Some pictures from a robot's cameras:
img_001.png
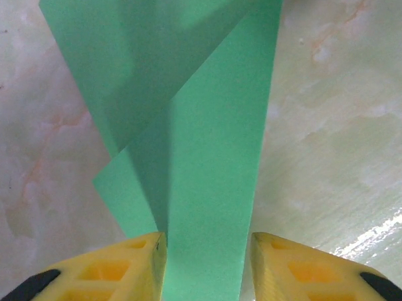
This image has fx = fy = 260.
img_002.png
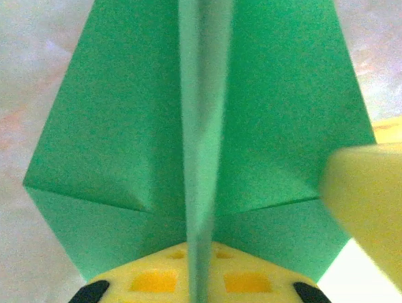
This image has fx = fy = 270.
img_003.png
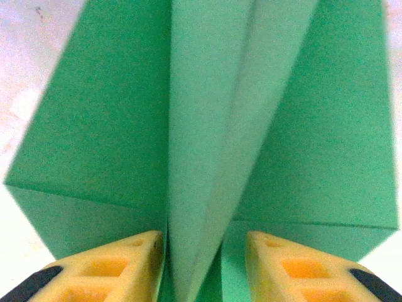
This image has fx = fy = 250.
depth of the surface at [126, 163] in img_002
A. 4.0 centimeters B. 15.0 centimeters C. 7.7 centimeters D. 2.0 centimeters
C.
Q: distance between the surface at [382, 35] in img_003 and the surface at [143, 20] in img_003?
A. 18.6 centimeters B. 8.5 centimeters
B.
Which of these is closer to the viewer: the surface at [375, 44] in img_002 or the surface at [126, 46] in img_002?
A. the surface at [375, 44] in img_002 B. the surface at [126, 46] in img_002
B.
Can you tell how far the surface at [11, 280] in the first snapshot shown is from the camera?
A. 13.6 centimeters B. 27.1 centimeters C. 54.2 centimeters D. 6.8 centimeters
A.
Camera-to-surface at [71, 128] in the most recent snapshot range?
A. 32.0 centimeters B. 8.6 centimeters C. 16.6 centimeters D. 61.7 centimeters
B.
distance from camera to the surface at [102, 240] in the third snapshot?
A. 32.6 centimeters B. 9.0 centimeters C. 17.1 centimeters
B.
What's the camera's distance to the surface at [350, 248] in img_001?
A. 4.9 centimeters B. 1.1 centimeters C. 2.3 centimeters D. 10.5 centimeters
D.
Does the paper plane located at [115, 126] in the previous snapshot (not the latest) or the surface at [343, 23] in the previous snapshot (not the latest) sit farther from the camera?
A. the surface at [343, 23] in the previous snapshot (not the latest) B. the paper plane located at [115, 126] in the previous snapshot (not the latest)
A.
